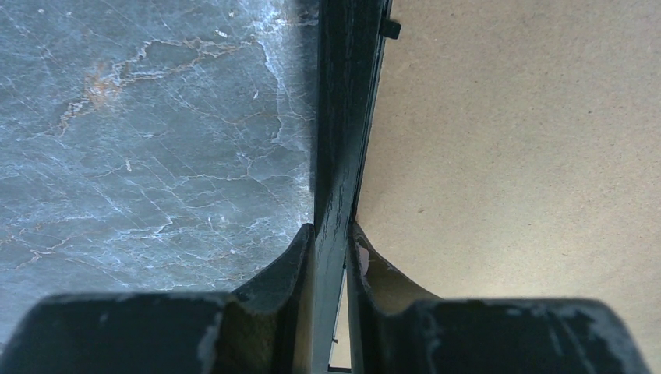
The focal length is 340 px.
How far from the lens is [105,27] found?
0.327ft

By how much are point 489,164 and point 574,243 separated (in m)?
0.071

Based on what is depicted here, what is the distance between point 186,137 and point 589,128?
0.141 m

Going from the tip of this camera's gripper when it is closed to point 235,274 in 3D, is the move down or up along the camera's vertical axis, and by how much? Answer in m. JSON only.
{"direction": "down", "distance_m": 0.036}

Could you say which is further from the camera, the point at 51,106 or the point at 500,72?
the point at 51,106

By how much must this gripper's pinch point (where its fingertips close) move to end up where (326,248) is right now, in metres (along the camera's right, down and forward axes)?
(-0.003, 0.010, 0.012)

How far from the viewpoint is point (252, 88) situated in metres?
0.113

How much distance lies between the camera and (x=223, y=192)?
0.154 m

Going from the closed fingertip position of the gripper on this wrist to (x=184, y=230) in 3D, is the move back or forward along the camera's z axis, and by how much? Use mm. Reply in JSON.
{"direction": "forward", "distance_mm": 29}

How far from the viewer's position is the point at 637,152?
0.370 ft

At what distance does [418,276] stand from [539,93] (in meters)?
0.116

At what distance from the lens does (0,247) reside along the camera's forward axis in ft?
0.658

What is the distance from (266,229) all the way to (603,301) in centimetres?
19.6

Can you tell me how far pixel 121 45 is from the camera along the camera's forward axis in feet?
0.340

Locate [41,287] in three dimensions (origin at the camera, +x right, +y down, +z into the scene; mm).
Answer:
(-213, 72, 242)

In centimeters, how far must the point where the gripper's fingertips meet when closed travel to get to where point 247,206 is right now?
4.3

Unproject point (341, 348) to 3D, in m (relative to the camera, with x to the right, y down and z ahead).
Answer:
(0.004, 0.132, 0.276)

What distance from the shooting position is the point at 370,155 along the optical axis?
0.123m

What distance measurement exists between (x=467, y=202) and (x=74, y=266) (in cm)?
24.0

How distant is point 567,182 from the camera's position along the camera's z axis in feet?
0.409

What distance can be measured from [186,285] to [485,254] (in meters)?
0.188

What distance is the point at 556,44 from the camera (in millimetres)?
88

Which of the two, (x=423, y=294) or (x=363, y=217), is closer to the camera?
(x=423, y=294)

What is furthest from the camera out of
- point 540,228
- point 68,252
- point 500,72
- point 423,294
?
point 68,252

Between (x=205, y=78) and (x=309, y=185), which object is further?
(x=309, y=185)

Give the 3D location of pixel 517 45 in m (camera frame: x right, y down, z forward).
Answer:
(0.049, -0.038, 0.089)

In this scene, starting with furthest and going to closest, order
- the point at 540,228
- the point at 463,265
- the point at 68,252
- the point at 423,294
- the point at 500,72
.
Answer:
1. the point at 68,252
2. the point at 463,265
3. the point at 540,228
4. the point at 500,72
5. the point at 423,294
